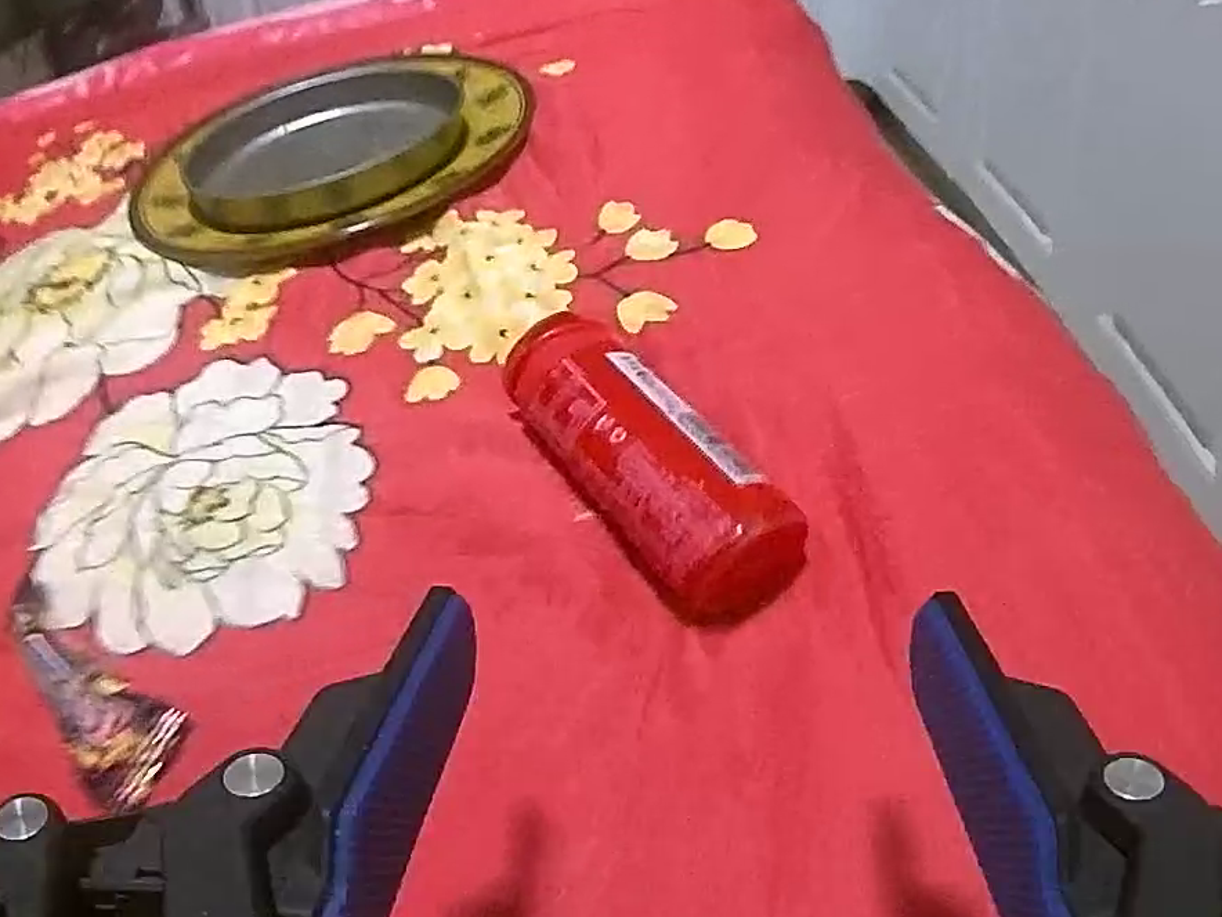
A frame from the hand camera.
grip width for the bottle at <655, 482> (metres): 0.034
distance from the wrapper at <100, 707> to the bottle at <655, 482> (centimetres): 15.0
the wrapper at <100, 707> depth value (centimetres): 15.8
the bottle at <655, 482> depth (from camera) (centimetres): 19.1
